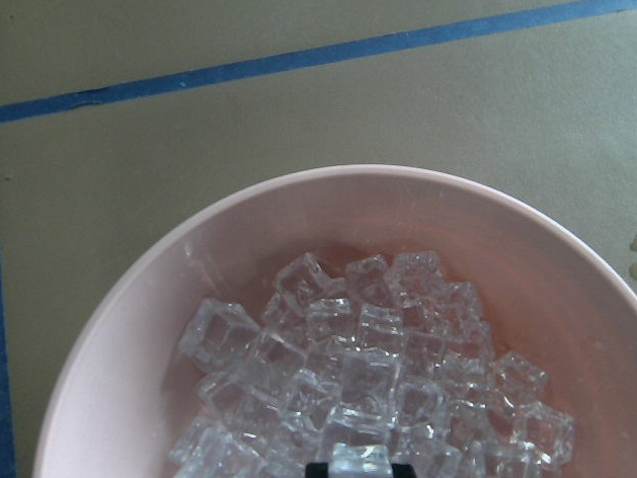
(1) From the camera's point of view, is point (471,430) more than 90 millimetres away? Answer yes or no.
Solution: Yes
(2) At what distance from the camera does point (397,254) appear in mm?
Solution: About 205 millimetres
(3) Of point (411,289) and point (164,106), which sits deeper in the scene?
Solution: Point (164,106)
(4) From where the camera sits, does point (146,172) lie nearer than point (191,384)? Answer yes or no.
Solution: No
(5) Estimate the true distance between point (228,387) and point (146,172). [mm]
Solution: About 127 millimetres
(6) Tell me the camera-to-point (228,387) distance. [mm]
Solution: About 201 millimetres
